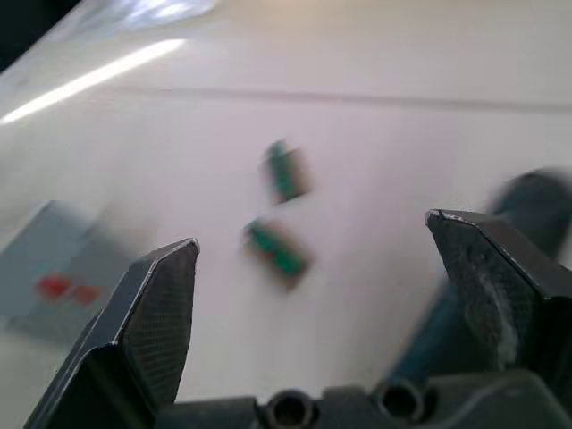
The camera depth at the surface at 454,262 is 9.0 cm.
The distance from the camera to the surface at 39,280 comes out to 19.4 cm.
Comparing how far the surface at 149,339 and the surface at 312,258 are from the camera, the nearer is the surface at 149,339.
